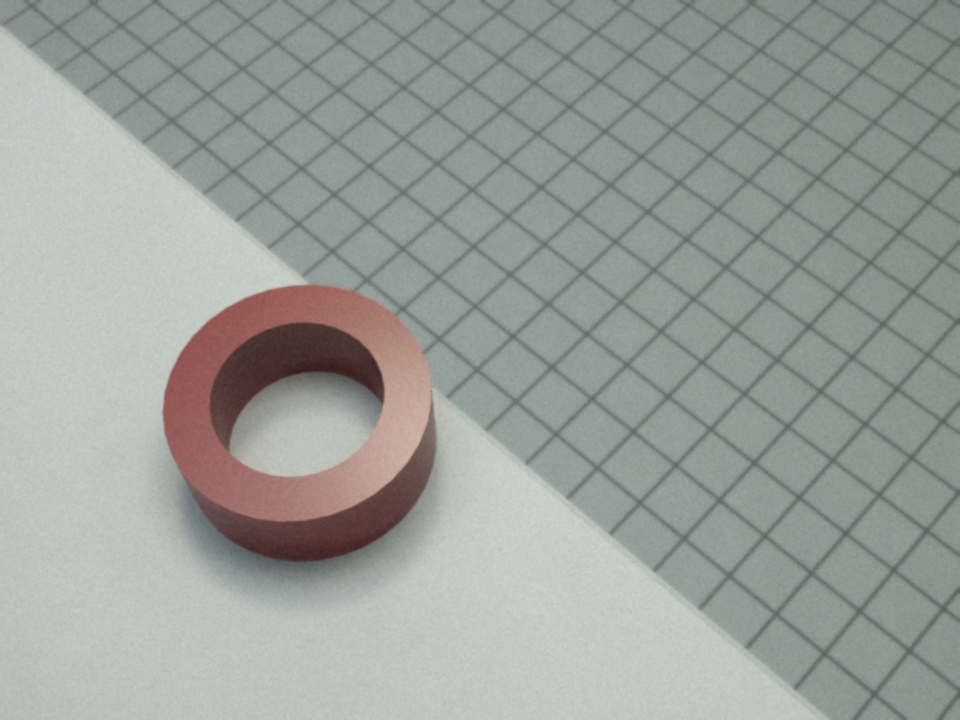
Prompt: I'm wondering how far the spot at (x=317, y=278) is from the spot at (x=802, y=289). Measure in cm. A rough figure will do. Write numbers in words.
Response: forty-six centimetres

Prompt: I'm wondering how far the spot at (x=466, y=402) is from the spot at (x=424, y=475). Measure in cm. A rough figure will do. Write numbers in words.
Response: ninety-four centimetres

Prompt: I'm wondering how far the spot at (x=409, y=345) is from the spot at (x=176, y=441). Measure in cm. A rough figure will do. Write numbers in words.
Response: five centimetres

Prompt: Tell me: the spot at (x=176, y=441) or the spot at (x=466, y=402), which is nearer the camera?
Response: the spot at (x=176, y=441)

